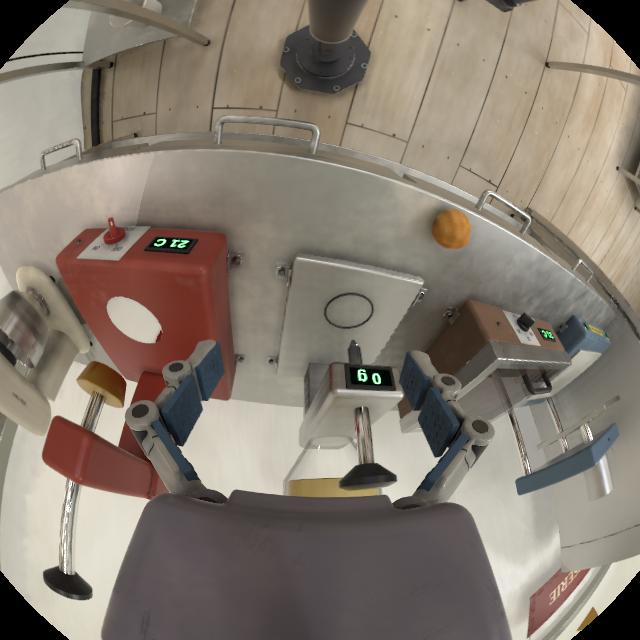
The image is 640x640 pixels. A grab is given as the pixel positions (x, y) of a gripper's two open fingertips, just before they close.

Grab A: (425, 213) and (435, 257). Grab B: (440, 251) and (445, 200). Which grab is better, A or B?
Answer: B

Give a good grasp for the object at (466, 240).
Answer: [[430, 244], [468, 208]]

